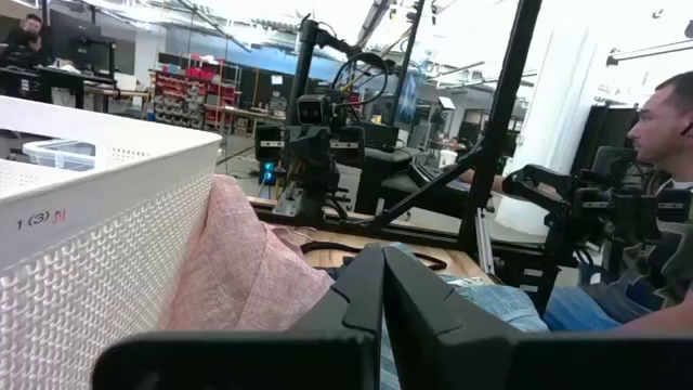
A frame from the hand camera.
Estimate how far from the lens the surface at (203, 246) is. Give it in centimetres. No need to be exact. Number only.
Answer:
29
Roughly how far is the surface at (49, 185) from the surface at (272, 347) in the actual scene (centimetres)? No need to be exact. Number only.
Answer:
13
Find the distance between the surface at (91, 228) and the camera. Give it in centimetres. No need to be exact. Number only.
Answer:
14
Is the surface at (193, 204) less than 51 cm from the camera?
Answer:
yes
